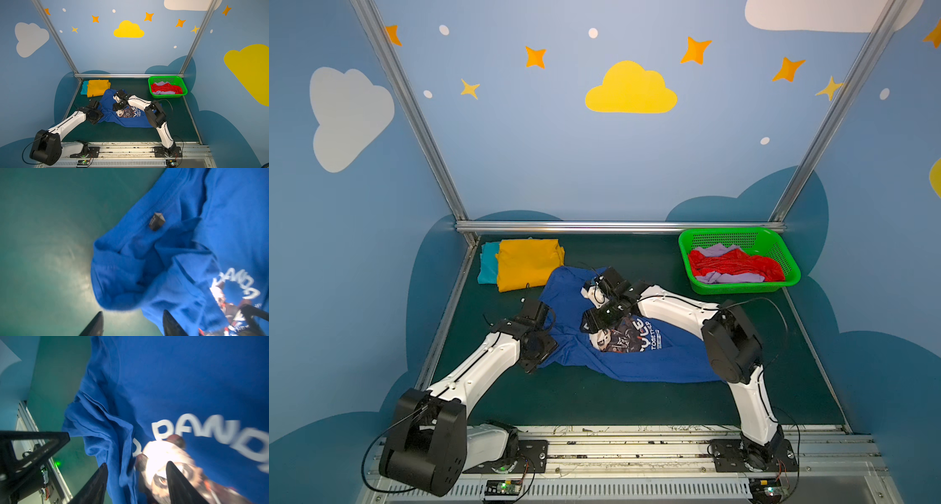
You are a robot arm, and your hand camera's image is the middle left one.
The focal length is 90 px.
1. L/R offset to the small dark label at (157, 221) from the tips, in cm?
Right: 2.9 centimeters.
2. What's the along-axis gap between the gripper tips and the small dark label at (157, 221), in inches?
1.9 inches.
